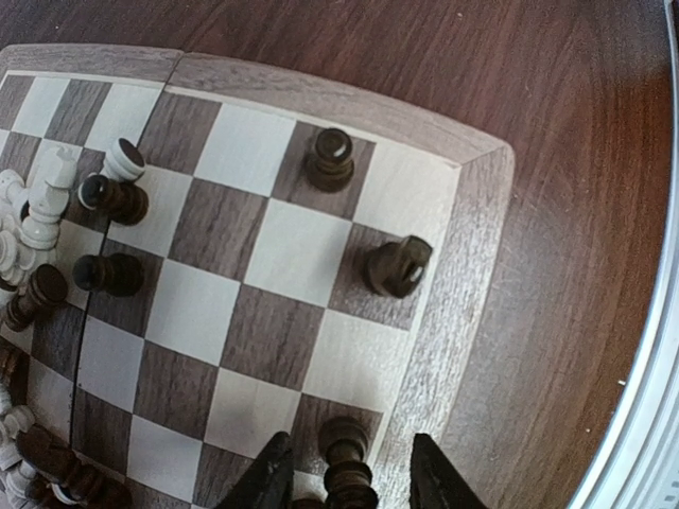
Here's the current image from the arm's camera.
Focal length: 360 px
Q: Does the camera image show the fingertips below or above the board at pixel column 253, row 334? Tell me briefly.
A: The fingertips appear below the board at pixel column 253, row 334 in the camera image.
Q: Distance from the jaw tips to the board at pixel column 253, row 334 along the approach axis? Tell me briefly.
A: Around 0.033 meters forward.
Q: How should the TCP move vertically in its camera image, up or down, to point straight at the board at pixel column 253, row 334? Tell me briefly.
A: Go up.
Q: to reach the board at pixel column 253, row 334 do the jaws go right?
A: No.
